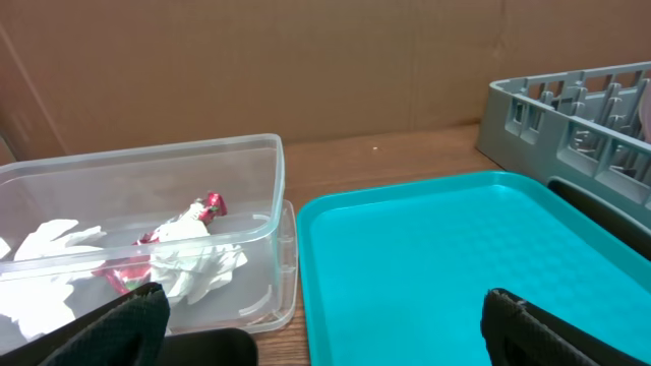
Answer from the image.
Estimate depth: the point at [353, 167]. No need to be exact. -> 0.52 metres
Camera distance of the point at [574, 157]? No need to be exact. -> 0.36 metres
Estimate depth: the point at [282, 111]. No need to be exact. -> 0.59 metres
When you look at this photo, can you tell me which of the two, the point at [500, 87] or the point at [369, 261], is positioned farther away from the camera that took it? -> the point at [500, 87]
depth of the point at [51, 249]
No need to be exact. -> 0.34 metres
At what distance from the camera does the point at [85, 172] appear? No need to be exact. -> 0.37 metres
